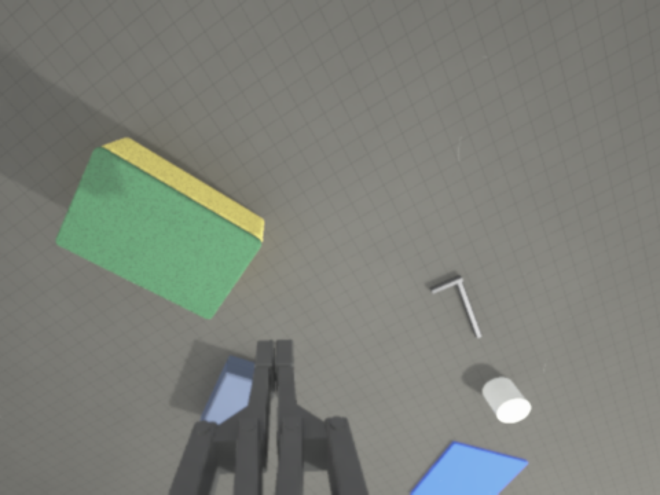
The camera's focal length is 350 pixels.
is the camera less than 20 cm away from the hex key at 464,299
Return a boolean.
False
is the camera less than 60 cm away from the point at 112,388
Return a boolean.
True
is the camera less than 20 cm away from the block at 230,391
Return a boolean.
False
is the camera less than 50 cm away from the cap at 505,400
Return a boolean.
True
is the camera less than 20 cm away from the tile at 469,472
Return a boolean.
False
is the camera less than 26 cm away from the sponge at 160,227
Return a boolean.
True
